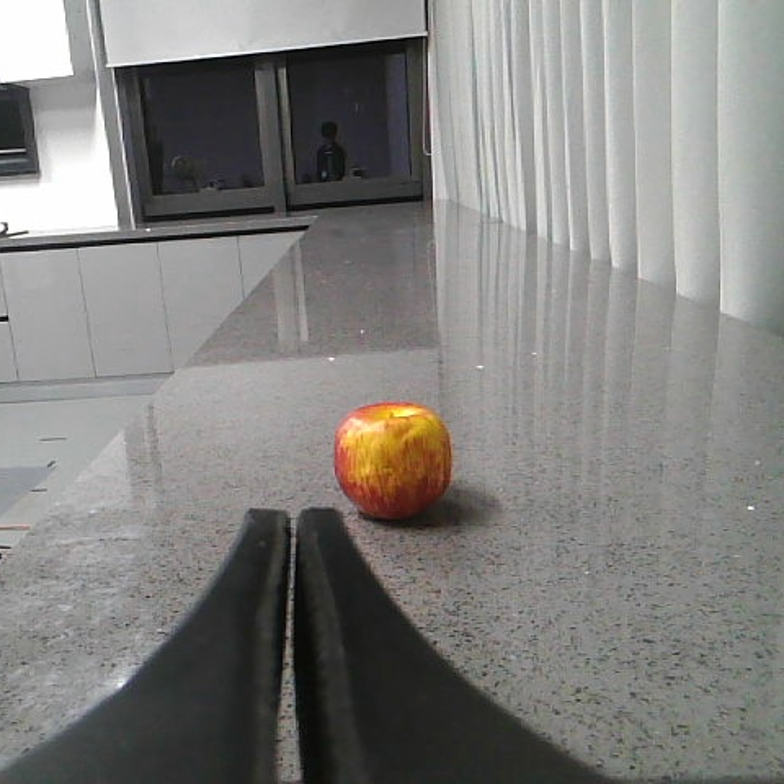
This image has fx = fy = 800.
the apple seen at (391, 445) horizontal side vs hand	Right
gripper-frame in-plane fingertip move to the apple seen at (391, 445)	Right 2.4 in and down 5.5 in
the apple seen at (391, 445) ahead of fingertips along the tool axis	12.5 in
